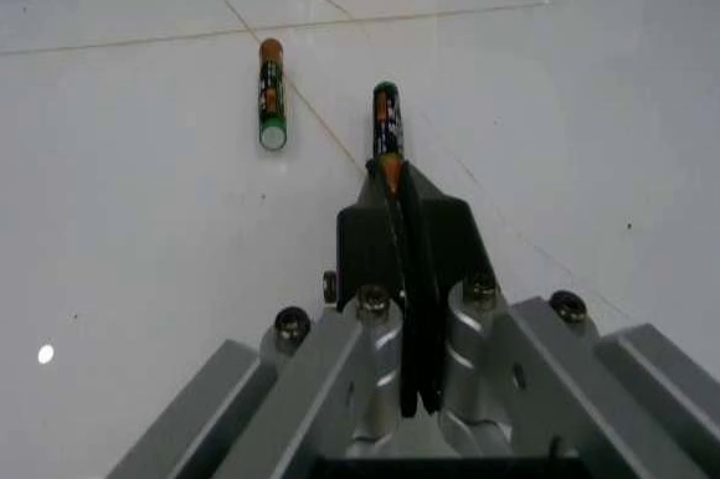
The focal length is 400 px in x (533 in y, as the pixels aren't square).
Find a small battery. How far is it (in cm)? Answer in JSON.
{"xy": [271, 52], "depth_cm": 16.5}
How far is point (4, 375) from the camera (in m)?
0.111
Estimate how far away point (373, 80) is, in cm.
17.2
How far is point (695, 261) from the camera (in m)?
0.123
